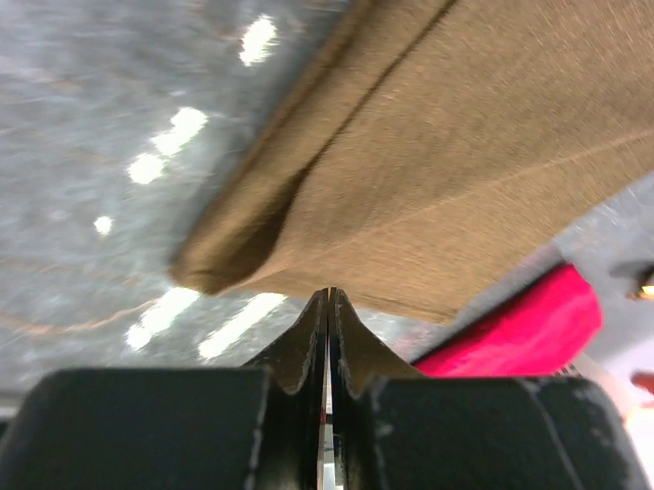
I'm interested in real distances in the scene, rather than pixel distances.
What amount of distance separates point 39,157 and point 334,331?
4.60 inches

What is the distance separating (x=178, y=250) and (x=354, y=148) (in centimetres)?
9.4

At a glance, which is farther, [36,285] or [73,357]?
[73,357]

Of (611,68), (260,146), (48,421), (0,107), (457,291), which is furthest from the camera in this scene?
(457,291)

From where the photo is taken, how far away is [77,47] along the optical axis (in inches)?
4.53

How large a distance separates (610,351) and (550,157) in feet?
2.322

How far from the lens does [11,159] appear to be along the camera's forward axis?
13.2cm

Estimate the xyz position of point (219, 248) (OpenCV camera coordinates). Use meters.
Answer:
(-0.050, 0.001, 0.177)

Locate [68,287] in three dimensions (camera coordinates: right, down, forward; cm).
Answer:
(-12.0, 1.9, 18.0)

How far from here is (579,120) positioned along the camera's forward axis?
19.7cm

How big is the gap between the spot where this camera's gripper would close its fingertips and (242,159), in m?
0.065

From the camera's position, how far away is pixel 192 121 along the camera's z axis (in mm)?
143

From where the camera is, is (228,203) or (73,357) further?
(73,357)

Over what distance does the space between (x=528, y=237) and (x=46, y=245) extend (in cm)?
28.6

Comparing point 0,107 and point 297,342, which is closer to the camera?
point 297,342

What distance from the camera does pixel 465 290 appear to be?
0.314 m

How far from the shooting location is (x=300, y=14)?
12.9 centimetres

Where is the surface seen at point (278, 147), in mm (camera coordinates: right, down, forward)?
(-21, -37, 151)

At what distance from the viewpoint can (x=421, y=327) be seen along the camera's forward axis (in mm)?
349

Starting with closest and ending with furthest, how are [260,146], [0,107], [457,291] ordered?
[0,107]
[260,146]
[457,291]

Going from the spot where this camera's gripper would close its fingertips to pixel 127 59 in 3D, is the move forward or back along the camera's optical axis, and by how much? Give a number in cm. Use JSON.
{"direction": "back", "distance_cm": 2.8}

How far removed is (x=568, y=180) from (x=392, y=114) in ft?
0.526

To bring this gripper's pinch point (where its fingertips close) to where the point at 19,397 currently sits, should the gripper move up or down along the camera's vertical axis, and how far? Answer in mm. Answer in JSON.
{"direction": "down", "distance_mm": 69}

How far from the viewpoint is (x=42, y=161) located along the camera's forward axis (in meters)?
0.136

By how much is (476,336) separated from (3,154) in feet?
1.179

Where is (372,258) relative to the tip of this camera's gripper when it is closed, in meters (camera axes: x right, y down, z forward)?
(0.025, -0.011, 0.092)

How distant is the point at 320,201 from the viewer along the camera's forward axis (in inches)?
6.88
